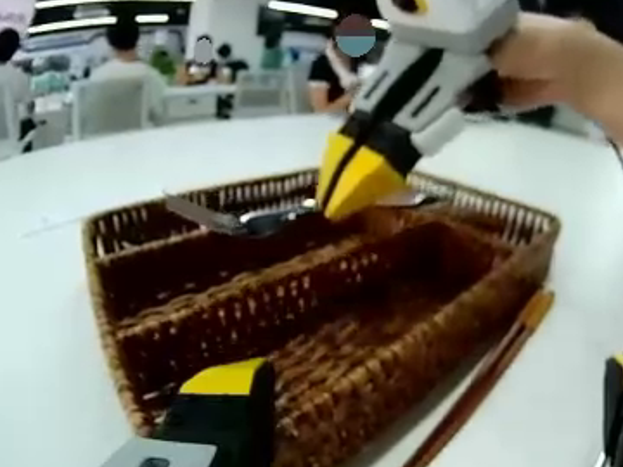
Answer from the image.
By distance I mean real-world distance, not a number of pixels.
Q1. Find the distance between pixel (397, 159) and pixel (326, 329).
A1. ~113 millimetres

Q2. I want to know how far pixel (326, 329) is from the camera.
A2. ~227 millimetres

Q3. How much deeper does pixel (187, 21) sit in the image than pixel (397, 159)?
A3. ~3741 millimetres

